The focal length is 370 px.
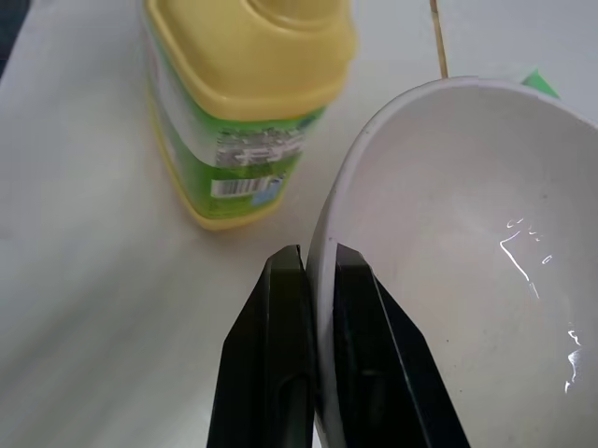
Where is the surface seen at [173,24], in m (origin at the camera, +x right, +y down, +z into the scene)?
(-0.038, -0.063, 0.116)

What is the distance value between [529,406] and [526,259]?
0.06 m

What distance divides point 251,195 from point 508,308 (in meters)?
0.12

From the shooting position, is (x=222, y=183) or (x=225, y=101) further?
(x=222, y=183)

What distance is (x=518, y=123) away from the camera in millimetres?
124

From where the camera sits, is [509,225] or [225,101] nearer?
[225,101]

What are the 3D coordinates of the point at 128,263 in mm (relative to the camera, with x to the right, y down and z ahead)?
(-93, 22, 205)

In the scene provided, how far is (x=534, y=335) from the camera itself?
14.5 centimetres

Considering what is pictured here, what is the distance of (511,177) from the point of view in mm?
141

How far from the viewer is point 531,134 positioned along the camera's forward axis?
0.13 meters

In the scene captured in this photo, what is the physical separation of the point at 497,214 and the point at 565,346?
0.06m

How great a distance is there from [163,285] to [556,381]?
18.7 centimetres

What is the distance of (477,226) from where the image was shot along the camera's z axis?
148mm

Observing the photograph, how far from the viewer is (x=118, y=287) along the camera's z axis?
7.86 inches

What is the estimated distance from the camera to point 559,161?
0.13 m

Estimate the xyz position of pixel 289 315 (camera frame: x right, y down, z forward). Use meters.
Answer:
(-0.001, 0.016, 0.065)

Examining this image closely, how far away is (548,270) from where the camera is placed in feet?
0.49

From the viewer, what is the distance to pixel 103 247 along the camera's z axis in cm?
20.6

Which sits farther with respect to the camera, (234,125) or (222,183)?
(222,183)

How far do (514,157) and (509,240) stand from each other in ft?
0.12

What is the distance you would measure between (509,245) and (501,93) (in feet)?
0.22
